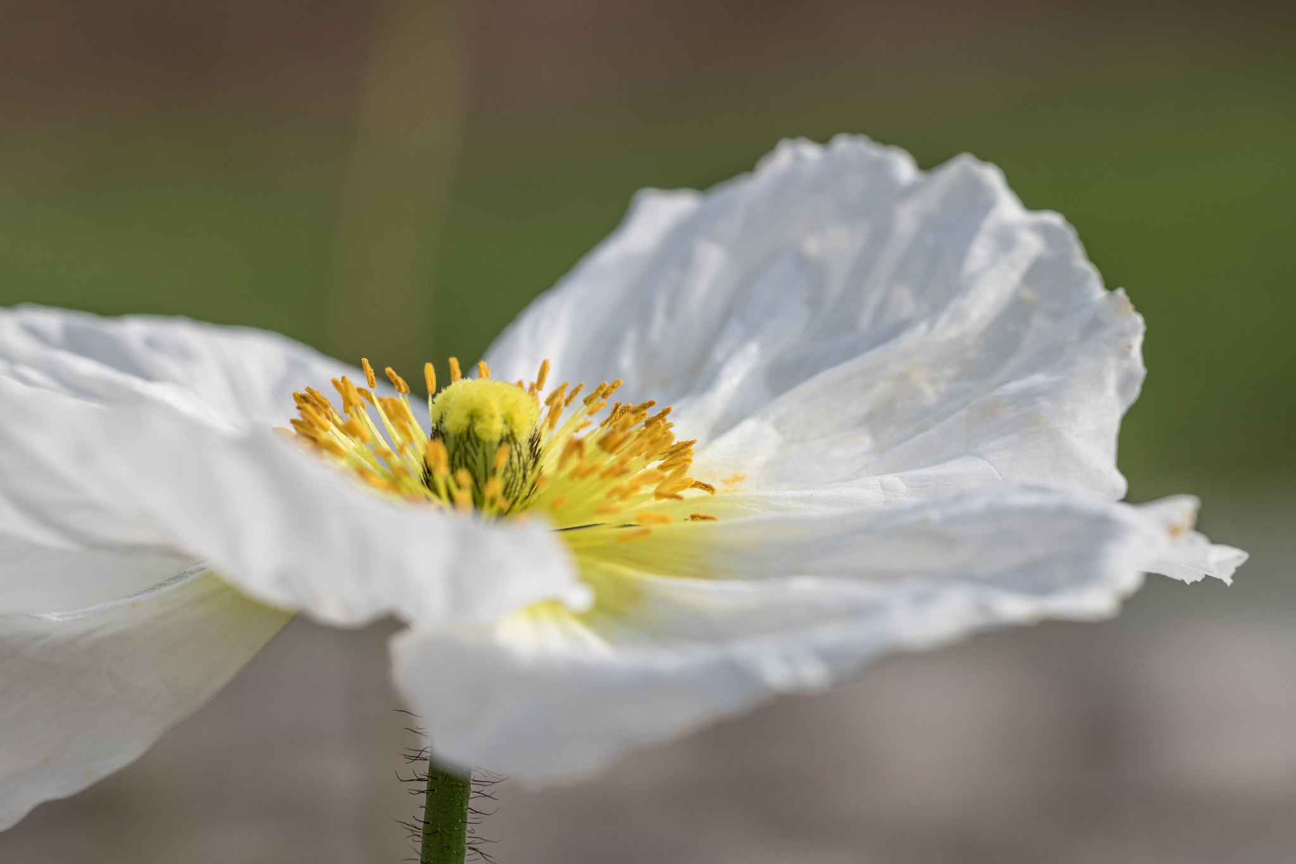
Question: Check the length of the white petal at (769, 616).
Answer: About 42 millimetres.

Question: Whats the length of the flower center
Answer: About 28 millimetres.

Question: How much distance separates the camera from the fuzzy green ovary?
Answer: About 123 millimetres.

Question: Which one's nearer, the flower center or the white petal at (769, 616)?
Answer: The white petal.

